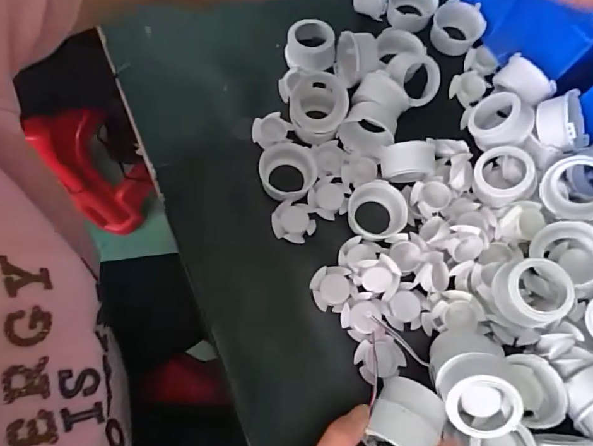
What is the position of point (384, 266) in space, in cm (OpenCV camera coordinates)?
(7.6, 3.7, 34.7)

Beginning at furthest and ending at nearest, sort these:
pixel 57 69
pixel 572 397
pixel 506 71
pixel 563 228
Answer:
pixel 57 69, pixel 506 71, pixel 563 228, pixel 572 397

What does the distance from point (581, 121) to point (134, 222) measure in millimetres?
1032

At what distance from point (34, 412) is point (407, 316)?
27.6 centimetres

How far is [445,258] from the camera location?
0.361 metres

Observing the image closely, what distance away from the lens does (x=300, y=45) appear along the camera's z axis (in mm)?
417

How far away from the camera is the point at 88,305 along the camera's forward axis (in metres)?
0.259

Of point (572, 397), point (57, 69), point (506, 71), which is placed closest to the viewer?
point (572, 397)

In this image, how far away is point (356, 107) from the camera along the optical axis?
389mm

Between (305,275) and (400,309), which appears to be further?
(305,275)

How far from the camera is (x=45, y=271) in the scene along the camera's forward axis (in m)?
0.238

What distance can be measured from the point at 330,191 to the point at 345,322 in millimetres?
125

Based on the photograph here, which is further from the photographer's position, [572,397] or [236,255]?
[236,255]

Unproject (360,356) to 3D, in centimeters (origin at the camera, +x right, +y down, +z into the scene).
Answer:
(5.5, 11.4, 34.5)

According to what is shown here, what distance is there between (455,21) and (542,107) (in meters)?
0.152

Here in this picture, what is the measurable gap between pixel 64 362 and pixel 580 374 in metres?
0.368

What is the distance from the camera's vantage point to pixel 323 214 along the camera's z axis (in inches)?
15.18

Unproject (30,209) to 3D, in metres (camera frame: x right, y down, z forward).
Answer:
(-0.154, -0.008, 0.233)

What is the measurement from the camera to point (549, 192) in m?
0.354

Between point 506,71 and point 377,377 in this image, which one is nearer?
point 377,377

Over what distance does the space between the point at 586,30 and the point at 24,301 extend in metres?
0.457

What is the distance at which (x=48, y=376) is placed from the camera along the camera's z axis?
22.8 cm

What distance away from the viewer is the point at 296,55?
42.4 centimetres
